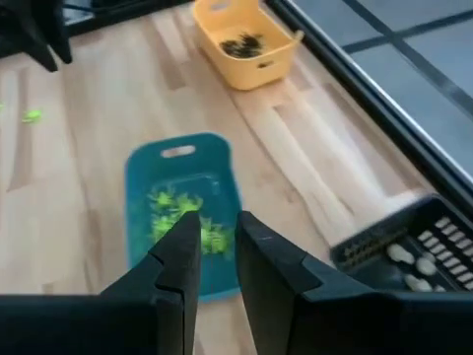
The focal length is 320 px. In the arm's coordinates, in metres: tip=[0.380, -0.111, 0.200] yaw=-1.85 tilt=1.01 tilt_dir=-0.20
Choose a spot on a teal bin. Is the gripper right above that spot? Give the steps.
Teal bin: pixel (180, 164)
Spot straight below the gripper: (236, 338)
Error right in the image ≈ -0.045 m
Error up in the image ≈ 0.163 m
Image right, in the arm's axes = (cos(yaw), sin(yaw)) = (cos(-1.85), sin(-1.85)) = (-0.276, -0.961)
Image up, in the arm's axes = (-sin(yaw), cos(yaw)) = (0.961, -0.276)
Move = error right * image right + error up * image up = -0.045 * (-0.276, -0.961) + 0.163 * (0.961, -0.276) = (0.169, -0.002) m
Goal = tip + move = (0.380, -0.111) + (0.169, -0.002) = (0.549, -0.113) m
Distance to move = sqrt(0.169^2 + (-0.002)^2) = 0.169 m
Lined up (within 0.02 m)? 0.169 >= 0.02, so no
